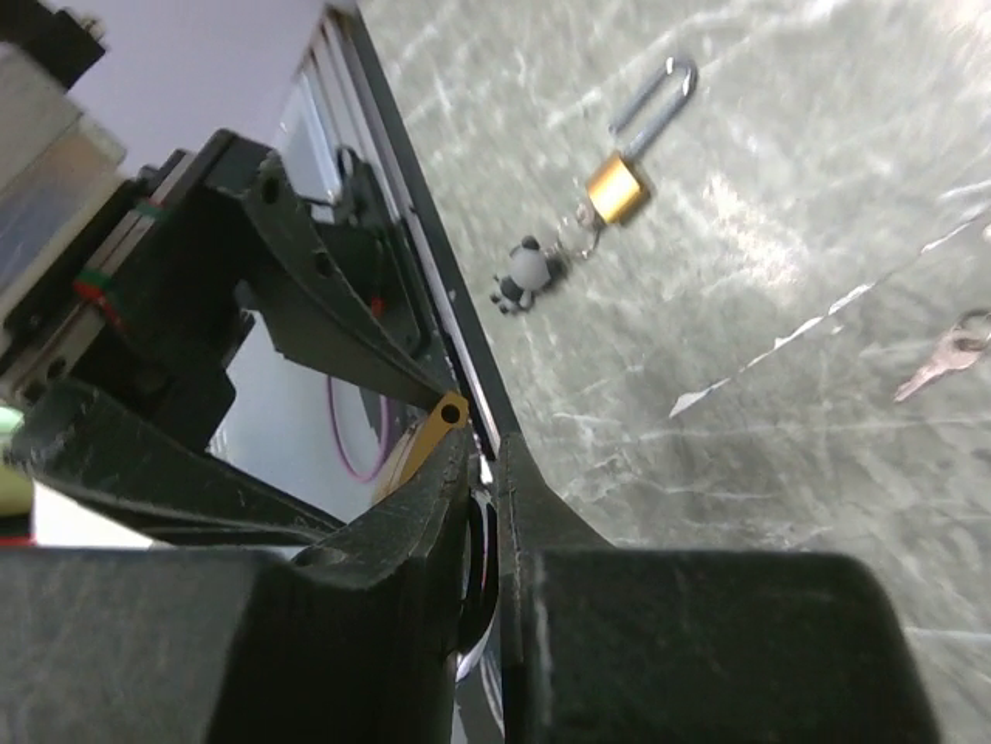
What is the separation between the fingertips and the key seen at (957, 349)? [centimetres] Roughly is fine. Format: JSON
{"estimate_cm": 18}
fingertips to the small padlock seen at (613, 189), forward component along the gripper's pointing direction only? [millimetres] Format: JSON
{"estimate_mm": 200}
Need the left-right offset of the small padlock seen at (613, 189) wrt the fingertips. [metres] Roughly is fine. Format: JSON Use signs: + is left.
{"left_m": -0.06}
